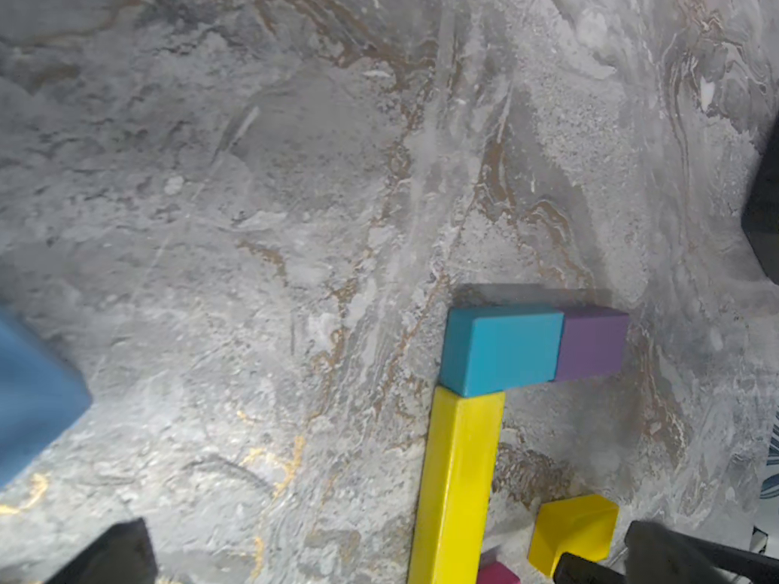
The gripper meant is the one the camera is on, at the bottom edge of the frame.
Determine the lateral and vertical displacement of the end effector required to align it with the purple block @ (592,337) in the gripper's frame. 98 mm right; 49 mm down
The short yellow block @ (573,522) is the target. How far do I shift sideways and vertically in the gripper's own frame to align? 96 mm right; 140 mm down
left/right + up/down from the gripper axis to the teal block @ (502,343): 45 mm right; 27 mm down
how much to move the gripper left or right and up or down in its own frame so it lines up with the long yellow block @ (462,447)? 29 mm right; 58 mm down
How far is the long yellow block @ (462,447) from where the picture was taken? about 196 mm
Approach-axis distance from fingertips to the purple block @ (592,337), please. about 140 mm
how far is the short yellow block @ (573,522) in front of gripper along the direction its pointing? about 116 mm
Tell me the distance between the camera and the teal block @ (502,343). about 200 mm
